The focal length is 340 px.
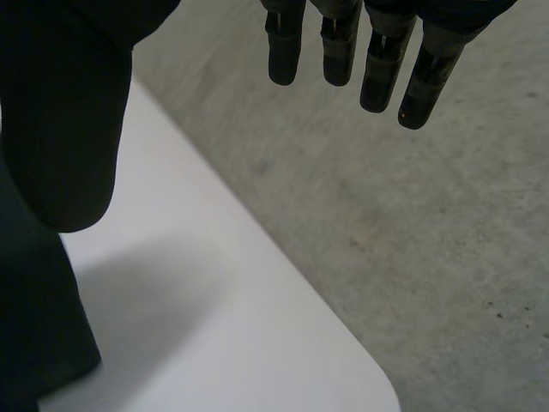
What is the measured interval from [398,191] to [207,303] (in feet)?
1.140

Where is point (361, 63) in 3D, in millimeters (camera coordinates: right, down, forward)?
(141, -219, 526)

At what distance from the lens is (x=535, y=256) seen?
50.9 centimetres

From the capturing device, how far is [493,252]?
523mm

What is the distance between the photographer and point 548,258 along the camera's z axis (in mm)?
506

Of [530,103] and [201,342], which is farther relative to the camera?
[530,103]

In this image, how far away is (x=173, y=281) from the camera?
14.33 inches

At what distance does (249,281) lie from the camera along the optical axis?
46.4 centimetres

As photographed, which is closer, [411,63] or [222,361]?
[222,361]

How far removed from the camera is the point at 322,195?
57.3 centimetres

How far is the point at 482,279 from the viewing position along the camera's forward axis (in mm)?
532

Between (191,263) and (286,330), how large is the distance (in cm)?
16.2

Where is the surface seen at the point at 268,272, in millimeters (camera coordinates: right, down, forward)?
(-4, 106, 519)

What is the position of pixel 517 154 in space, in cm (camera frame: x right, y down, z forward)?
(36.4, -7.1, 49.5)

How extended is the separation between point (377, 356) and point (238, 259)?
1.054 feet

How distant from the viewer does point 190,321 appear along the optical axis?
34.5cm

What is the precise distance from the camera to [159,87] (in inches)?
24.21

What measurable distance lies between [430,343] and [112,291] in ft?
1.679

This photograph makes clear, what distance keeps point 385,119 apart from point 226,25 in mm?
309

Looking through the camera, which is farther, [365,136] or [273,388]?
[365,136]

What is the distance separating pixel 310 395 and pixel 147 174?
34.5cm
